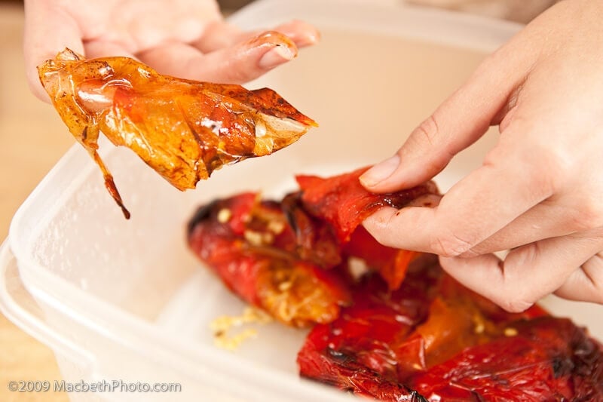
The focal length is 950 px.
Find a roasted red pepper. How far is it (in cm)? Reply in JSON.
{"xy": [264, 261], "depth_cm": 46.4}
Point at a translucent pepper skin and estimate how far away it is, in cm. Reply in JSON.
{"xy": [166, 117], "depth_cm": 34.0}
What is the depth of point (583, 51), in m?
0.339
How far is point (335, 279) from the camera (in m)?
0.446
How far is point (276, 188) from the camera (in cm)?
56.1
